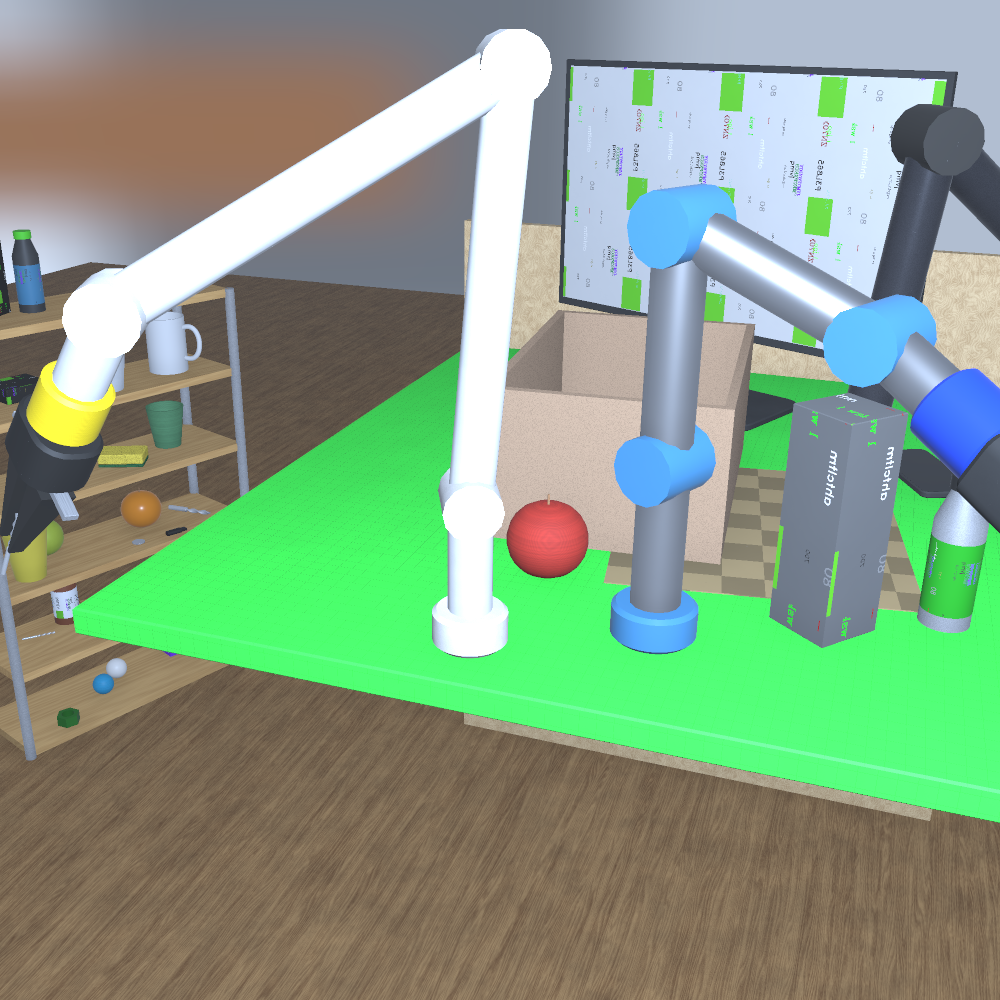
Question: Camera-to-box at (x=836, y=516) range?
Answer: 99.2 cm

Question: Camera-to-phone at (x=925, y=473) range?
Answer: 144.0 cm

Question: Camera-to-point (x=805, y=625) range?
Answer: 105.1 cm

